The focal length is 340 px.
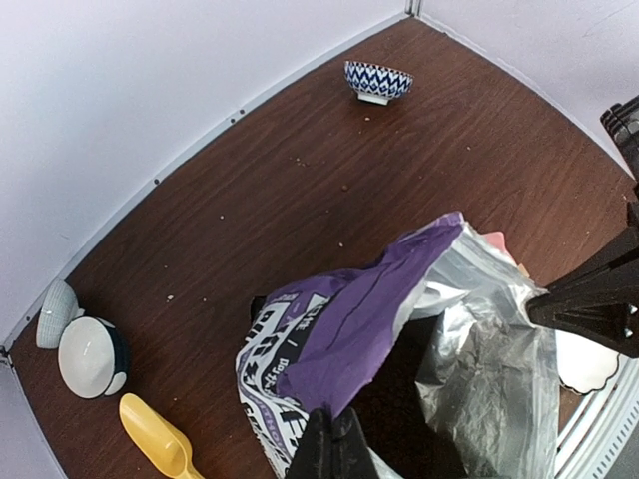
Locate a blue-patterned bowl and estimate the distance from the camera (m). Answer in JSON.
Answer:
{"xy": [378, 80], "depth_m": 0.454}

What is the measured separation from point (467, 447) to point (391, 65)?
2.053ft

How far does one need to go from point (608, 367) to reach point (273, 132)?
625mm

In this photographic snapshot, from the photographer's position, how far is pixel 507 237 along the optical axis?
0.440 meters

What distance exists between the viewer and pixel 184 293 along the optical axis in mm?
439

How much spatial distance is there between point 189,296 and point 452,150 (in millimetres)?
455

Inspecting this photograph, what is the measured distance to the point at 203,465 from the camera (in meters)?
0.356

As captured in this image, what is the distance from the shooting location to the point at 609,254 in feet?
0.448

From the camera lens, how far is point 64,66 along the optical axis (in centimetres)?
28.0

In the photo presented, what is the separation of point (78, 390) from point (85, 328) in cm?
8.8

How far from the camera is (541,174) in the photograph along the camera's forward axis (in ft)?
1.556

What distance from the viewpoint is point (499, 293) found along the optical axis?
17.0 centimetres

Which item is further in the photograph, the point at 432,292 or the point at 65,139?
the point at 65,139

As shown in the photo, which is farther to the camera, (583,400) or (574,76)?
(574,76)

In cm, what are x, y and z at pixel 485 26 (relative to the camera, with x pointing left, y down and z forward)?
(-34.3, -48.7, 56.5)

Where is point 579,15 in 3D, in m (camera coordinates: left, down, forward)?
(-0.454, -0.424, 0.384)

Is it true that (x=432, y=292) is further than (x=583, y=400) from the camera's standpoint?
No

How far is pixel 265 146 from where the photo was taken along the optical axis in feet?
1.697
